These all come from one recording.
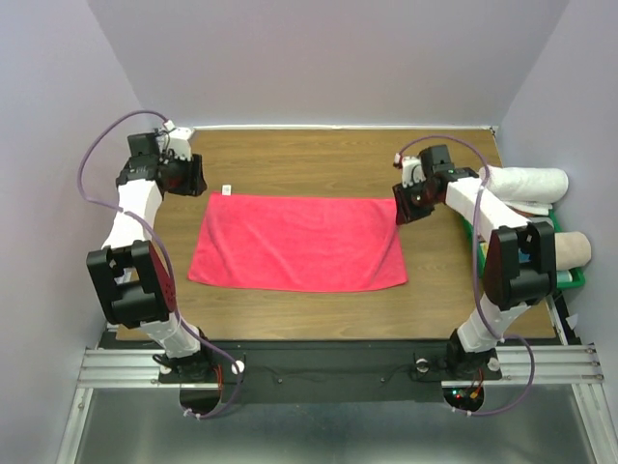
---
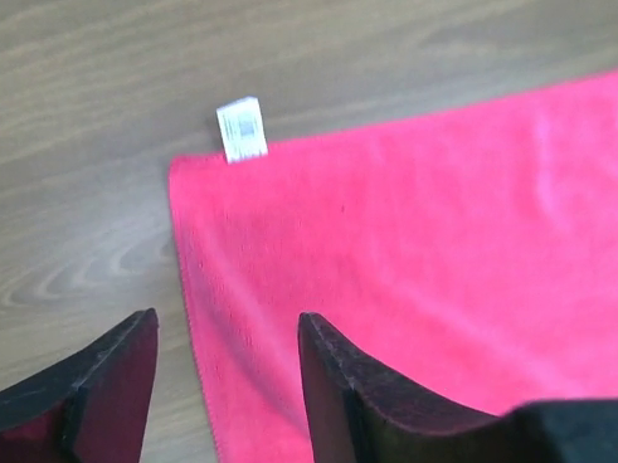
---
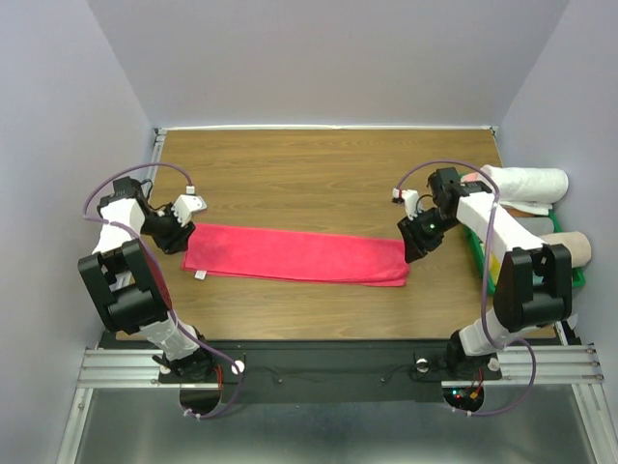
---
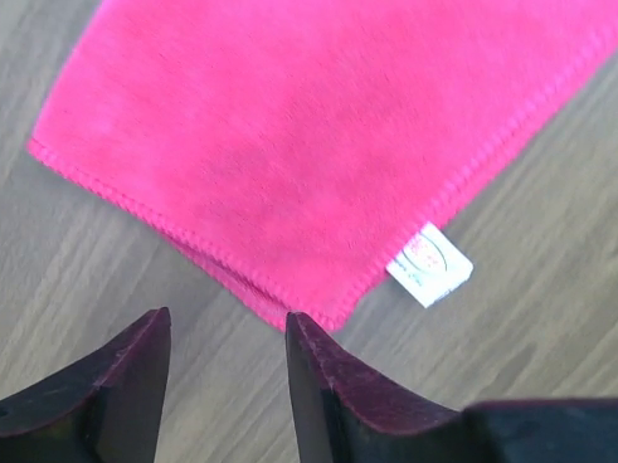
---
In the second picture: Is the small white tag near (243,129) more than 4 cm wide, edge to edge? no
